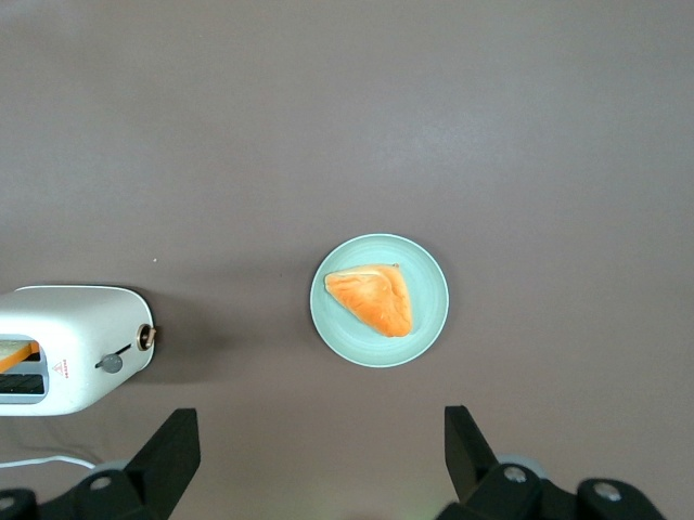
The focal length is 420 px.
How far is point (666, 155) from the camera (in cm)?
58.7
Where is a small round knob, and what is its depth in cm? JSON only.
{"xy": [144, 337], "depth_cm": 60.5}
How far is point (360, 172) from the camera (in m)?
0.60
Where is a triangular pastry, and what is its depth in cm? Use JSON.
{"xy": [371, 300], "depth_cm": 58.6}
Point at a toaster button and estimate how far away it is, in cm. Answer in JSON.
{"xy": [110, 363], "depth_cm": 50.6}
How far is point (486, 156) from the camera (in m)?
0.59
